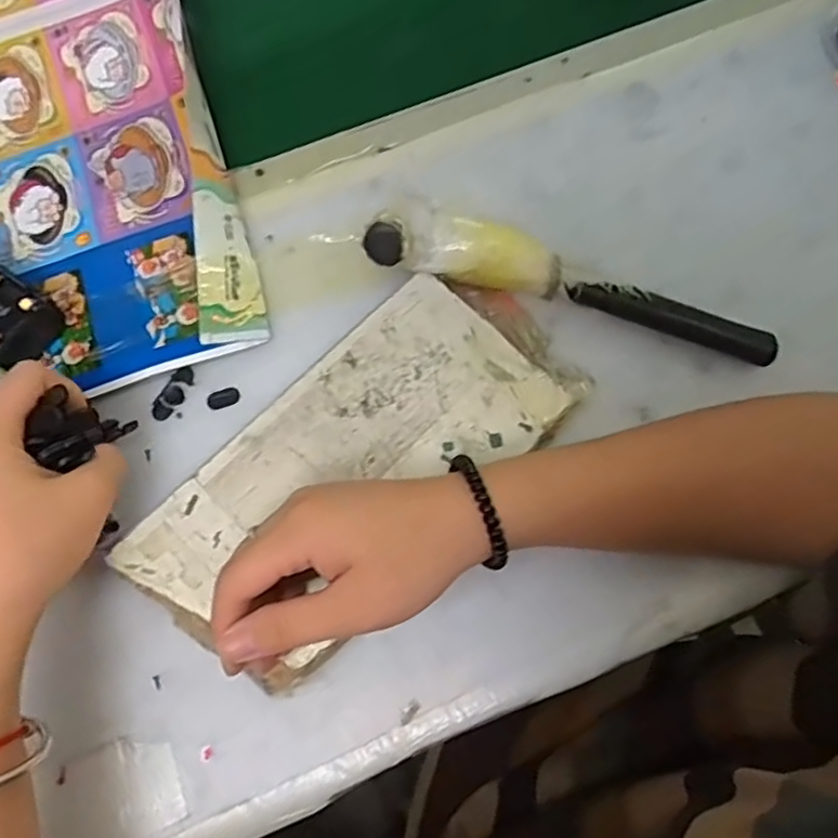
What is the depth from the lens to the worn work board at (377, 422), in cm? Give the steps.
Opposite edges: (177, 625), (526, 313)
True span parallel to the image plane ≈ 24.0 cm
Span in the image = √((526 - 177)² + (625 - 313)²) = 468 px
Focal length ≈ 660 px
Distance from the camera = focal length × true span / span in the image = 660 × 24.0 / 468 = 33.8 cm
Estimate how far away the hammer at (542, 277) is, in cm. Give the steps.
Opposite edges: (365, 229), (778, 341)
True span parallel to the image plane ≈ 22.4 cm
Span in the image = √((778 - 365)² + (341 - 229)²) = 428 px
Distance from the camera = focal length × true span / span in the image = 660 × 22.4 / 428 = 34.5 cm
